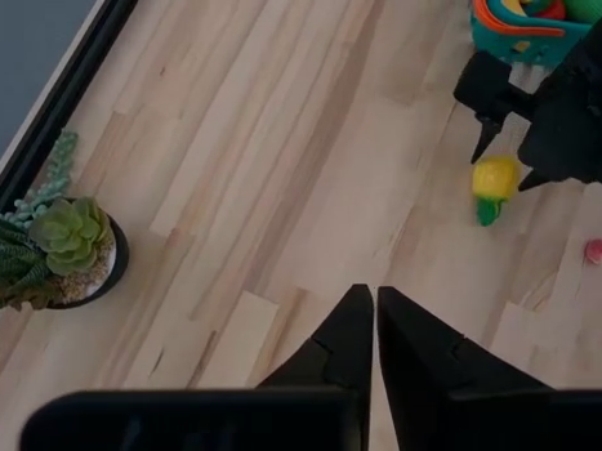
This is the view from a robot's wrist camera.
How far does the camera sit from the small green potted plant @ (43, 255)? Around 359 mm
How far left/right must the TCP travel to sit in line with the small green potted plant @ (43, 255)? 266 mm to the left
